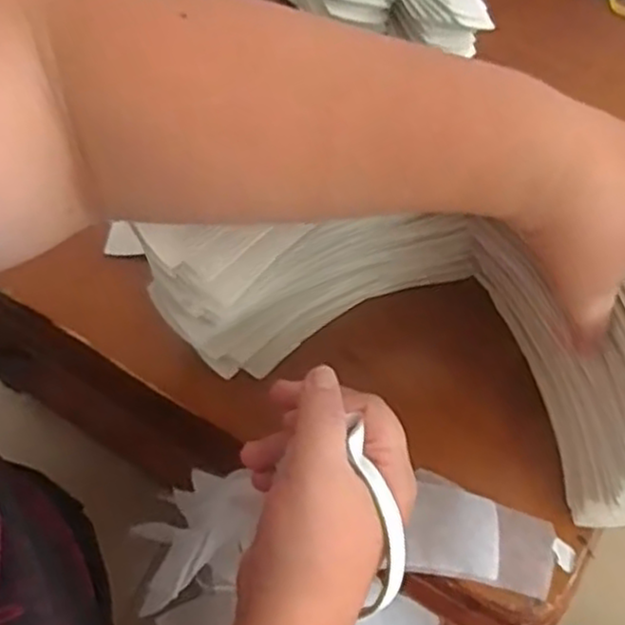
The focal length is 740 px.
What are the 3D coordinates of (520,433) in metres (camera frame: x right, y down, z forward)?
(0.123, 0.071, 0.425)

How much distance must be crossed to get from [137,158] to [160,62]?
0.122 ft

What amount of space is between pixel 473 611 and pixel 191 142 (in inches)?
11.28

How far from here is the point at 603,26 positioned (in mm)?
596

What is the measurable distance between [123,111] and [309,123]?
63mm

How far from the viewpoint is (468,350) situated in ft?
1.467

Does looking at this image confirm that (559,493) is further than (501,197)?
Yes

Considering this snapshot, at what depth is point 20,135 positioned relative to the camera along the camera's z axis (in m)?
0.250

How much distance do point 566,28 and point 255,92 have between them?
0.434 metres

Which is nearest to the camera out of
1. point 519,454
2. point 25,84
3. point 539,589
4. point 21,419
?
point 25,84

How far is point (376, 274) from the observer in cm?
45.3

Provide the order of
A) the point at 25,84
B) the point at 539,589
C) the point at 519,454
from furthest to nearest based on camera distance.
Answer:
the point at 519,454 → the point at 539,589 → the point at 25,84

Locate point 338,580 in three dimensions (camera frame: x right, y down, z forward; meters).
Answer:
(0.012, 0.110, 0.304)

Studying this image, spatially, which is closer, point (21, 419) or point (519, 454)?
point (519, 454)

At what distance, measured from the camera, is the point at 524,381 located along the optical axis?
1.414 feet

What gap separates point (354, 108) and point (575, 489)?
255 mm

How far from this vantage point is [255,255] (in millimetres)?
355

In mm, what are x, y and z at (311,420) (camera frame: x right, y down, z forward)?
(0, 47, 324)

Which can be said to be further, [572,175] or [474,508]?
[474,508]

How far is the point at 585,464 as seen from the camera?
394mm

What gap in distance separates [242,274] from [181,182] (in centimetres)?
8.3

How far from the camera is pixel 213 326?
40.6 cm

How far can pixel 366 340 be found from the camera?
1.514 feet
